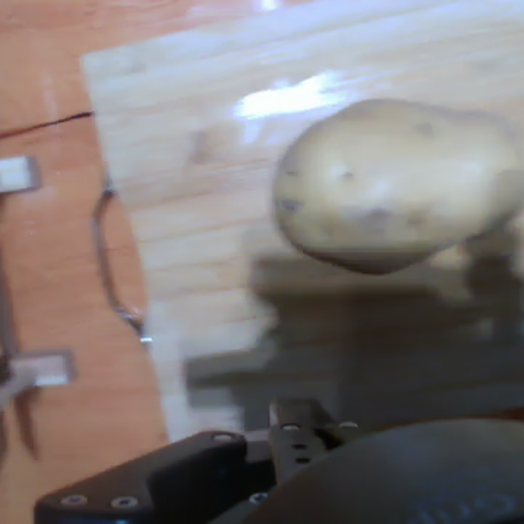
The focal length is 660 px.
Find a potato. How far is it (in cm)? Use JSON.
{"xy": [405, 179], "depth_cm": 30.7}
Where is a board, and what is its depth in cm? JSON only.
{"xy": [272, 326], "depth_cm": 38.7}
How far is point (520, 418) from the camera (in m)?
0.378
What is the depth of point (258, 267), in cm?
38.2
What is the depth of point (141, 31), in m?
0.387
